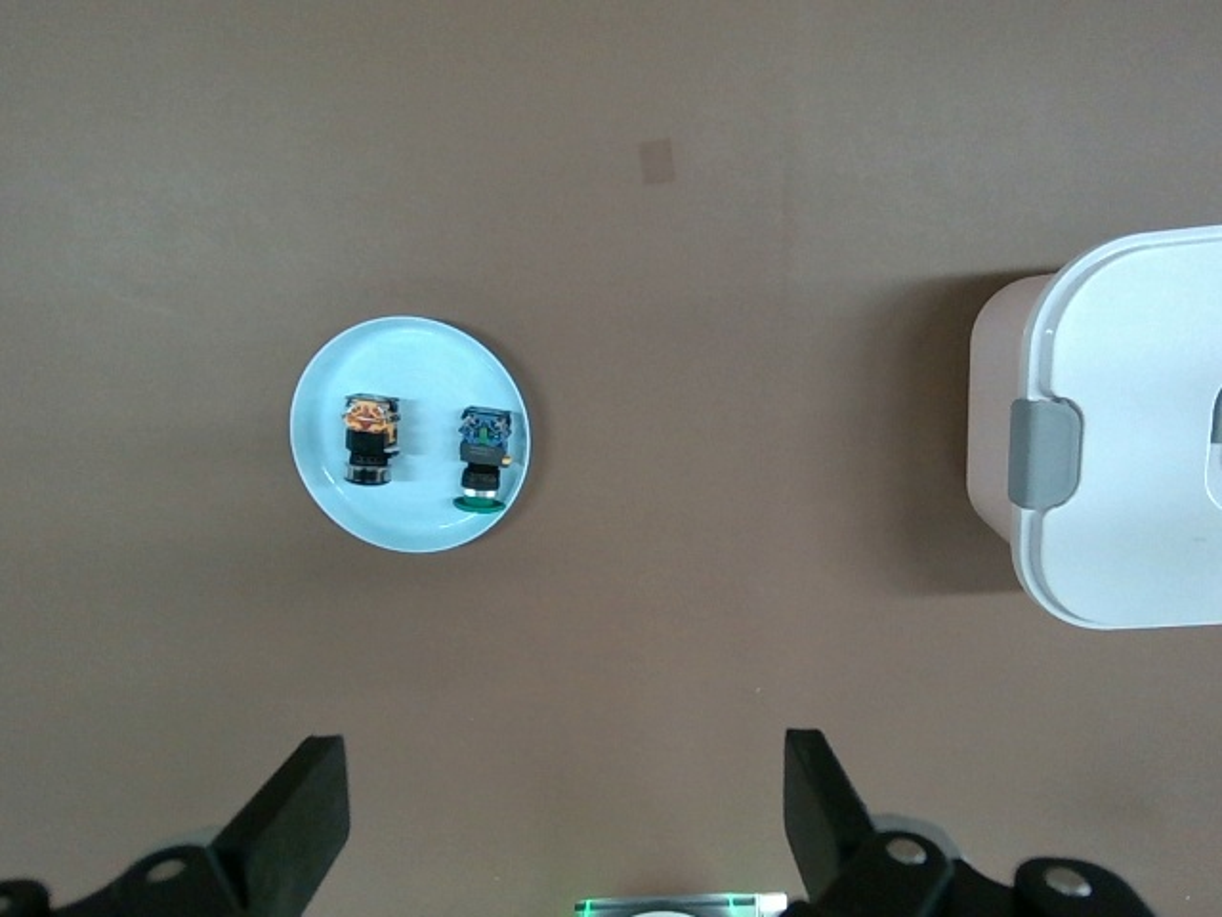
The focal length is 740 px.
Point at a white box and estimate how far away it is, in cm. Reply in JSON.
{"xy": [1125, 440], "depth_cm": 40.8}
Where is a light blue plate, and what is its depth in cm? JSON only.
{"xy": [411, 528], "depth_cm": 59.8}
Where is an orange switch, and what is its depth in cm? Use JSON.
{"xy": [367, 440], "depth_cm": 55.3}
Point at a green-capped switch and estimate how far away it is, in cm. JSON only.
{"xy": [485, 457], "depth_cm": 55.6}
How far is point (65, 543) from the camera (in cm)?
61.0
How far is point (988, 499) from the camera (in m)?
0.52
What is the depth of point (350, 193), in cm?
54.2
